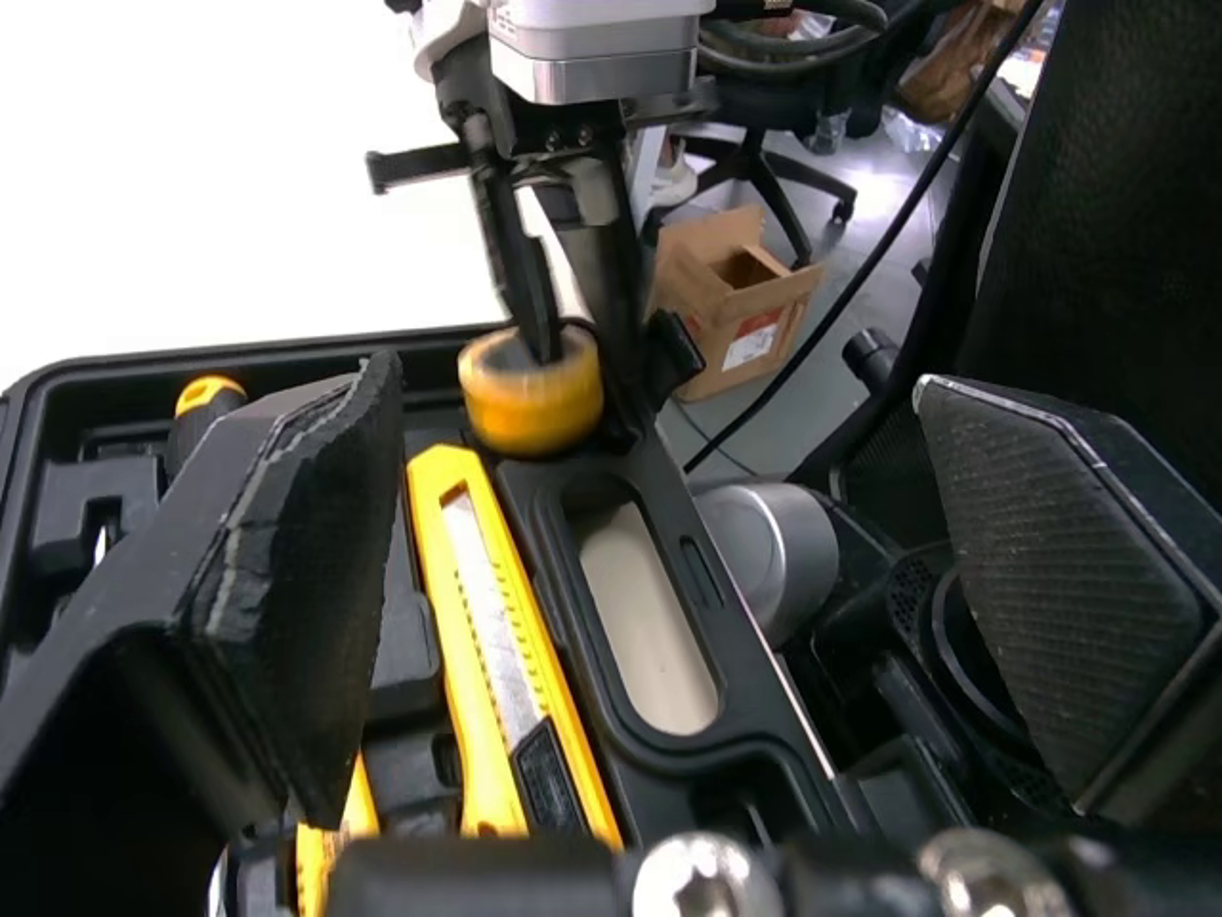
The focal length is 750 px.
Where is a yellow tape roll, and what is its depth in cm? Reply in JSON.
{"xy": [526, 405], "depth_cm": 25.0}
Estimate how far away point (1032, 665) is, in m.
0.077
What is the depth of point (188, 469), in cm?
6.4
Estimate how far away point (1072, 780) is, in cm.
7.0
